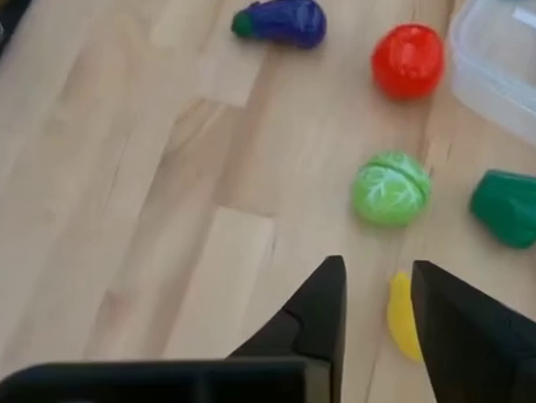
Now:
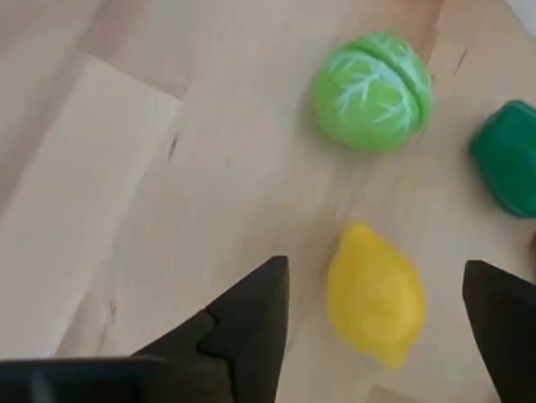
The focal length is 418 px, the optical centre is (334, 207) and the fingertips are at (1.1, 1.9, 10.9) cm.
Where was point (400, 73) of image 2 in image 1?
[401, 172]
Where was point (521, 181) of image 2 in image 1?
[508, 222]
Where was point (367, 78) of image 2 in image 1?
[382, 180]
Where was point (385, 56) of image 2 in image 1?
[389, 164]
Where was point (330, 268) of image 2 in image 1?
[387, 308]
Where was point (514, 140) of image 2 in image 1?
[496, 197]
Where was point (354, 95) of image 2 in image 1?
[376, 192]
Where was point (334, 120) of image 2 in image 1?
[368, 210]
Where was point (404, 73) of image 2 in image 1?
[404, 171]
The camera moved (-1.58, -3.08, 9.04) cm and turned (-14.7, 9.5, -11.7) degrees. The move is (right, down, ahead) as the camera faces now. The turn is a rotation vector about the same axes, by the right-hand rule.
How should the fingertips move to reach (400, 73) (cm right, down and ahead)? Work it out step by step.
In image 1: (401, 172)
Lens distortion: small
Without the rotation = (401, 172) rotated by (14.7, -9.5, 11.7) degrees = (350, 69)
Disparity in x = 350 - 400 = -50 px
Pixels from centre = 350 - 334 = 16 px
Depth = (focal length · move right - pixels from centre · move ahead) / disparity = (418 · (-1.58) - 16 · 9.04) / (-50) = (-660.44 - 144.64) / (-50) = -805.08 / (-50) = 16.1 cm
Right of the camera = (x - centre x) · depth / focal length = (400 - 334) · 16.1 / 418 = 2.5 cm
Down from the camera = (y - centre y) · depth / focal length = (73 - 207) · 16.1 / 418 = -5.2 cm
From the fingertips = (right, down, depth) - fingertips = (2.5, -5.2, 16.1) - (1.1, 1.9, 10.9) = (1.4, -7.1, 5.2) cm
Between the fingers? no
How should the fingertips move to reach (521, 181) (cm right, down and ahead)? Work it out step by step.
In image 1: (508, 222)
Lens distortion: small
Without the rotation = (508, 222) rotated by (14.7, -9.5, 11.7) degrees = (438, 143)
Disparity in x = 438 - 521 = -83 px
Pixels from centre = 438 - 334 = 104 px
Depth = (focal length · move right - pixels from centre · move ahead) / disparity = (418 · (-1.58) - 104 · 9.04) / (-83) = (-660.44 - 940.16) / (-83) = -1600.6 / (-83) = 19.3 cm
Right of the camera = (x - centre x) · depth / focal length = (521 - 334) · 19.3 / 418 = 8.6 cm
Down from the camera = (y - centre y) · depth / focal length = (181 - 207) · 19.3 / 418 = -1.2 cm
From the fingertips = (right, down, depth) - fingertips = (8.6, -1.2, 19.3) - (1.1, 1.9, 10.9) = (7.5, -3.1, 8.4) cm
Between the fingers? no
